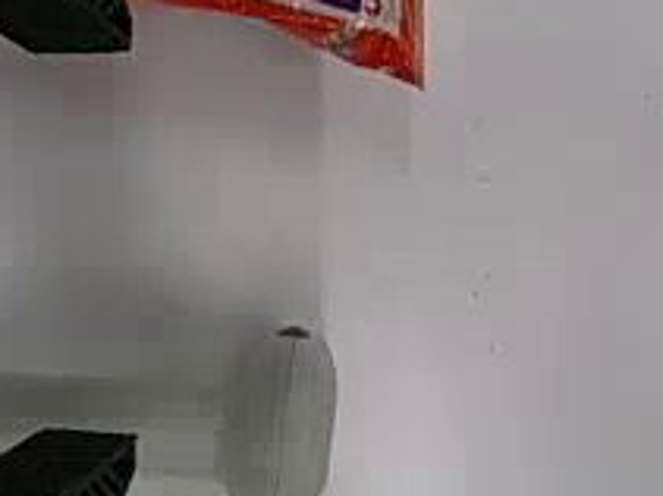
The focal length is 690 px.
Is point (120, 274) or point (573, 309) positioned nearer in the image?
point (120, 274)

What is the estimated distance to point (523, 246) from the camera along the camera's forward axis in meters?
0.370

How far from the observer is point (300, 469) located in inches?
9.81

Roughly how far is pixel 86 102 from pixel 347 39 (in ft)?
0.320

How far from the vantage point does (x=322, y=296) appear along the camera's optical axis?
30.6 cm

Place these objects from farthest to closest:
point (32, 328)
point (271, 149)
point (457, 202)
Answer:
point (457, 202)
point (271, 149)
point (32, 328)

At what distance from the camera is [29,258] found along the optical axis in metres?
0.246

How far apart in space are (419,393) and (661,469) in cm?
21.6

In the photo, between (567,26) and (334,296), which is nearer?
(334,296)

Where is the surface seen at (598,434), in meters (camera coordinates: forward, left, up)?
(0.404, -0.163, -0.114)

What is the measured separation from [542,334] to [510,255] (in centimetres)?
5.1

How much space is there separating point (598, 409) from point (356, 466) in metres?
0.173

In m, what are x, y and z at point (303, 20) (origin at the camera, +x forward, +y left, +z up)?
(0.243, 0.010, 0.081)

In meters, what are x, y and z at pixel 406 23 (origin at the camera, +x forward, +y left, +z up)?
(0.265, -0.030, 0.088)

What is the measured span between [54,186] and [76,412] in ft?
0.267

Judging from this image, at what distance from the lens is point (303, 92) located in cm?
30.0

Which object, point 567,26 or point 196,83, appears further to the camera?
point 567,26

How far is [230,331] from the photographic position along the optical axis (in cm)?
28.4

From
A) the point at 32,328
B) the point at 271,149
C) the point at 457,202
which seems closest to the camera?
the point at 32,328

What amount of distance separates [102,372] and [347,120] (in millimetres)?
148

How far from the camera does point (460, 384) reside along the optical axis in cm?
34.7

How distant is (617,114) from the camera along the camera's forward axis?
1.351 feet

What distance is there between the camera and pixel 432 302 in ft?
1.110
